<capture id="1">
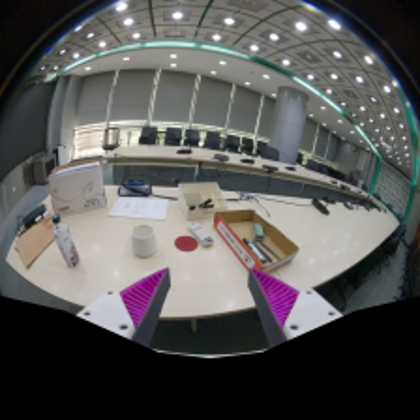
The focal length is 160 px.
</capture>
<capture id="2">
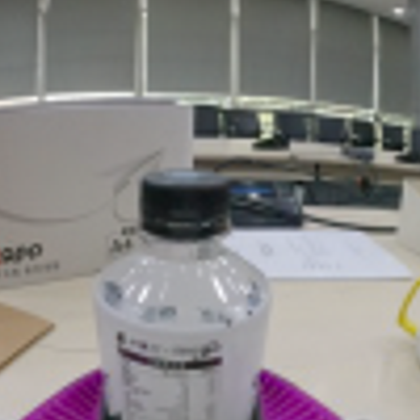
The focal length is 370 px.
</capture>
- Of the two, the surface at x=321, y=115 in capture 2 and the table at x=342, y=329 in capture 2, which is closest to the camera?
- The table at x=342, y=329 in capture 2 is closer to the camera.
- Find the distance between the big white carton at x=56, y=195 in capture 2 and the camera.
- 1.4 feet from the camera.
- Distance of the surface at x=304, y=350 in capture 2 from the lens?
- Estimated at 1.1 feet.
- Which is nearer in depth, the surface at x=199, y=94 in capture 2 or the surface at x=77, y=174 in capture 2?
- The surface at x=77, y=174 in capture 2 is in front.
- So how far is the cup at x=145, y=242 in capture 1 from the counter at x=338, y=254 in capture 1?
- Somewhere around 3.2 feet.
